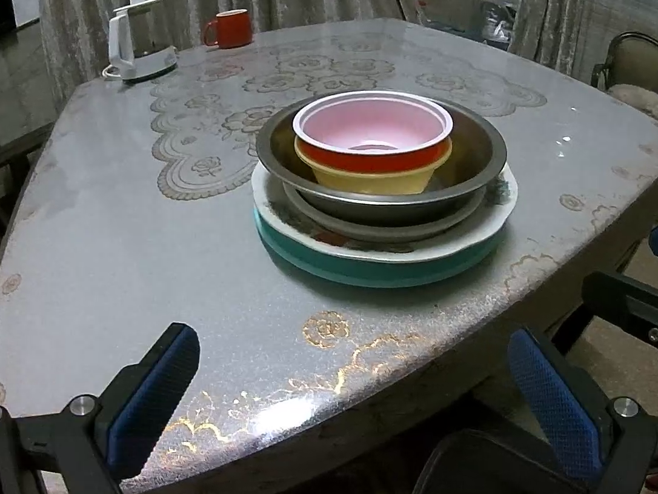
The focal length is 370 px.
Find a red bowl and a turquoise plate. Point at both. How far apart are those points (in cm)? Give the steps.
Red bowl: pixel (380, 162), depth ~ 23.1 cm
Turquoise plate: pixel (337, 269), depth ~ 22.5 cm
Difference across the image ~ 7.1 cm
Depth difference = 23.1 - 22.5 = 0.6 cm
Straight-line distance = sqrt(difference across the image**2 + depth difference**2) = sqrt(7.1**2 + 0.6**2) = 7.1 cm
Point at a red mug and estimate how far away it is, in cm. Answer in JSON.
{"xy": [232, 25], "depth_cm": 77.3}
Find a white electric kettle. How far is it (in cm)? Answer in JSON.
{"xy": [138, 56], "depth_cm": 62.8}
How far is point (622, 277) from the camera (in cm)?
11.0
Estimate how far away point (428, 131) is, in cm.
28.4
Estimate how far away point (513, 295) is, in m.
0.23
